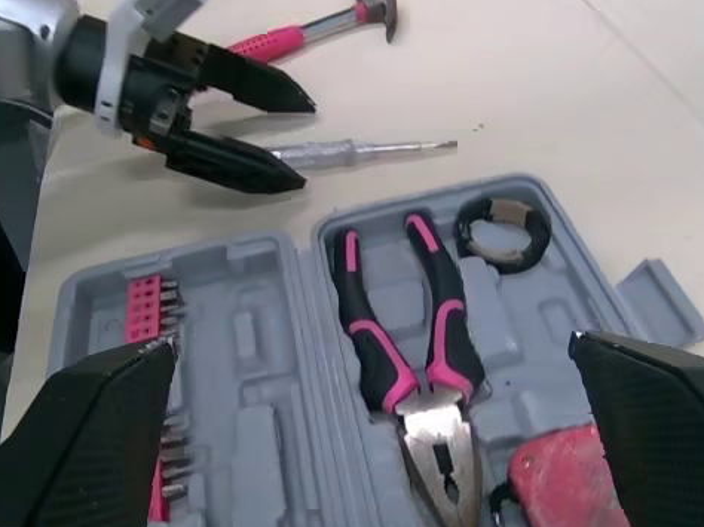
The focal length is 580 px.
viewer distance to the point at 186,449: 23.1 centimeters
the point at 18,383 distance from lens: 27.2 centimeters
farther one between the point at 652,281 and the point at 122,269: the point at 122,269
viewer distance to the point at 680,441: 7.4 centimeters
the point at 520,232 depth estimate: 29.0 centimeters
straight-line distance the point at 652,281 to the point at 634,498: 17.8 centimeters
est. distance the point at 122,269 to the point at 520,232: 19.5 centimeters
the point at 634,498 depth (from camera): 8.5 centimeters
